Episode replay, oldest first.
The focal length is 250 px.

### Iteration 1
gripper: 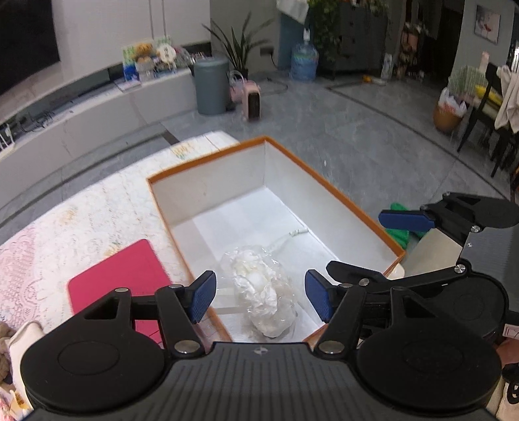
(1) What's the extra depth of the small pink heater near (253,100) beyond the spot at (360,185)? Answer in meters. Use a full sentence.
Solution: With the spot at (360,185) set to zero depth, the small pink heater near (253,100) sits at 0.30 meters.

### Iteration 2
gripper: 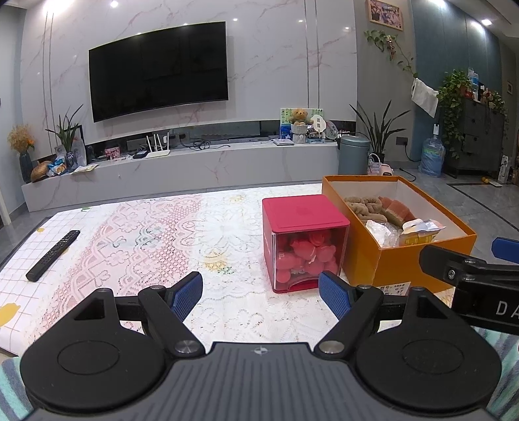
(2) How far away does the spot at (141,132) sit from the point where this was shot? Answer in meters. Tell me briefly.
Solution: The spot at (141,132) is at a depth of 1.92 meters.
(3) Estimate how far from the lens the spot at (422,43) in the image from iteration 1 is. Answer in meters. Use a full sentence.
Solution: The depth of the spot at (422,43) in the image from iteration 1 is 3.13 meters.
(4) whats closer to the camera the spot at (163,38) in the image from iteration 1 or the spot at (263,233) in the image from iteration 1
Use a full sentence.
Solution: From the camera's viewpoint, the closer of the spot at (163,38) in the image from iteration 1 and the spot at (263,233) in the image from iteration 1 is the spot at (263,233) in the image from iteration 1.
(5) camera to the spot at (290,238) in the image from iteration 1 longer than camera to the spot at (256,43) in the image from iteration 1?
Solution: No
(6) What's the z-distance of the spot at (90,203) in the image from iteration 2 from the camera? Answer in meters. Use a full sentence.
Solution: The range from the camera to the spot at (90,203) in the image from iteration 2 is 1.87 meters.
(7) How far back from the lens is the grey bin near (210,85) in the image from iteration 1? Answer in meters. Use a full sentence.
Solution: Seen from the camera, the grey bin near (210,85) in the image from iteration 1 lies at a depth of 1.48 meters.
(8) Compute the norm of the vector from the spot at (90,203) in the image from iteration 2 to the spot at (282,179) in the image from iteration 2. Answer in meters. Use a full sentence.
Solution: The spot at (90,203) in the image from iteration 2 and the spot at (282,179) in the image from iteration 2 are 1.74 meters apart.
